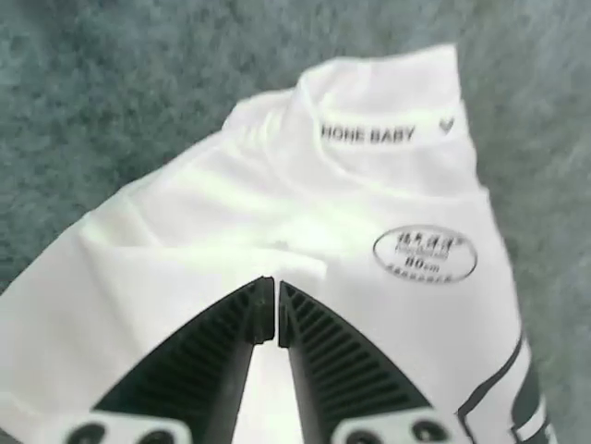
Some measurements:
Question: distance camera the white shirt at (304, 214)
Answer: 14.2 cm

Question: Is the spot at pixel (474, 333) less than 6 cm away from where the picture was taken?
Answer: nope

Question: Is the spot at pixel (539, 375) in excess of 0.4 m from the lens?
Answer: nope

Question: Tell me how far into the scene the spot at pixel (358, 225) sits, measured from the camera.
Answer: 14.3 cm

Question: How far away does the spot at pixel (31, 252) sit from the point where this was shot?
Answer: 15.0 cm

